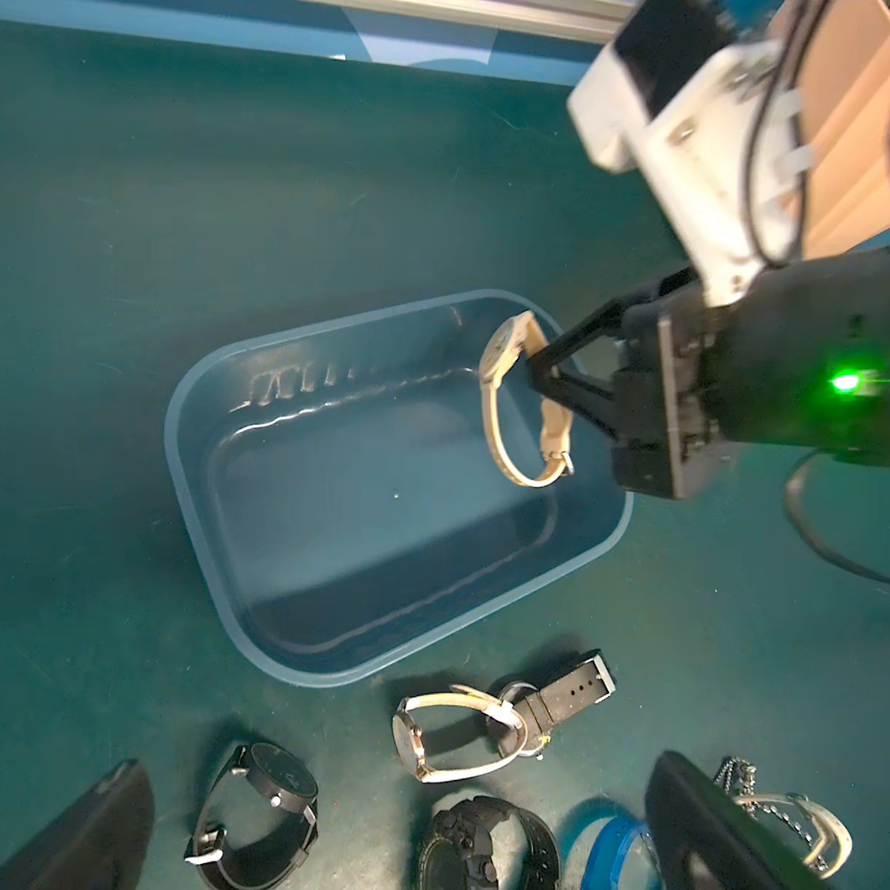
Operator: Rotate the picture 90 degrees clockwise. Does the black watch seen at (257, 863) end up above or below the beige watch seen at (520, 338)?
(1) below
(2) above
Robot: 2
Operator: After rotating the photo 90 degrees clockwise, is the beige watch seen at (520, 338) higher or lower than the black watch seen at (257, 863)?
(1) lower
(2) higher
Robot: 1
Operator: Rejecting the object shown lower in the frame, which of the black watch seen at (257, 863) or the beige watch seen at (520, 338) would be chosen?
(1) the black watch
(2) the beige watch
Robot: 2
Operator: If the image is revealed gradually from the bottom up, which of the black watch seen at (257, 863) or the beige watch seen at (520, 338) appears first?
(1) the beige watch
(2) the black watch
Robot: 2
